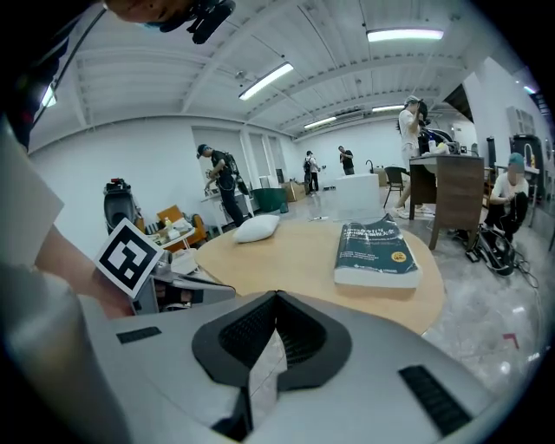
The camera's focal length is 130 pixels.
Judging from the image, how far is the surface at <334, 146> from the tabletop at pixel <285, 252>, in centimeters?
They're about 544.0 cm apart.
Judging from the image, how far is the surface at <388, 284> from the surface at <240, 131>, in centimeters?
They're about 434.4 cm apart.
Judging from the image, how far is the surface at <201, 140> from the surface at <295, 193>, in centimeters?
They're about 310.3 cm apart.
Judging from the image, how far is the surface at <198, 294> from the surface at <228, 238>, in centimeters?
They're about 59.9 cm apart.
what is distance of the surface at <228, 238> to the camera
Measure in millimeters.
Around 714 mm.
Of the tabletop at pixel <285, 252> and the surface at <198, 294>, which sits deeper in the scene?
the tabletop at pixel <285, 252>
